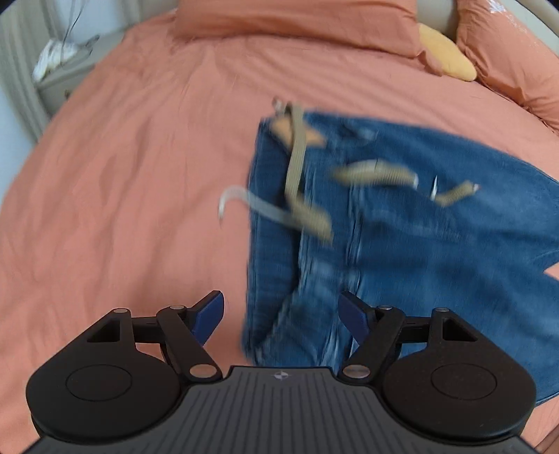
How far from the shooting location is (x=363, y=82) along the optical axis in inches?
16.58

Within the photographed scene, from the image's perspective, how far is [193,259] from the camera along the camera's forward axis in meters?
0.252

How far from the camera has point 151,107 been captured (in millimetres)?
367

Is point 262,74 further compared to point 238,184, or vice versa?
point 262,74

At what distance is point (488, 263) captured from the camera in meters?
0.211

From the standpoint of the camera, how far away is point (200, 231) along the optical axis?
26.7 cm

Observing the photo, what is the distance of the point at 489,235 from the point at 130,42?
0.986 meters

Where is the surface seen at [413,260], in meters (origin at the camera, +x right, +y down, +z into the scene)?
(0.124, 0.027, 0.218)

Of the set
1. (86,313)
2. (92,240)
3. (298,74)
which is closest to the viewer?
(86,313)

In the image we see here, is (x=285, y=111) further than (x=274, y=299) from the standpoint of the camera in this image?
Yes

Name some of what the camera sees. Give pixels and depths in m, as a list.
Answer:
- small yellow cushion [445, 52]: 0.498 m
- salmon-orange cotton duvet [139, 174]: 0.299 m
- khaki webbing belt [295, 157]: 0.287 m
- blue denim pants [401, 227]: 0.231 m

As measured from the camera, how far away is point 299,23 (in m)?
0.470

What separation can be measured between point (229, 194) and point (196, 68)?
33.7 cm

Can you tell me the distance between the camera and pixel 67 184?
0.289 m

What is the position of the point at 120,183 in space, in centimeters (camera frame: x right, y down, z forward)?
(-21.4, -6.4, 29.1)

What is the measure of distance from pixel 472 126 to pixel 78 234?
0.703m

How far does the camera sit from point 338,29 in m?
0.468

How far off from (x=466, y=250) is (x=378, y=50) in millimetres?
542
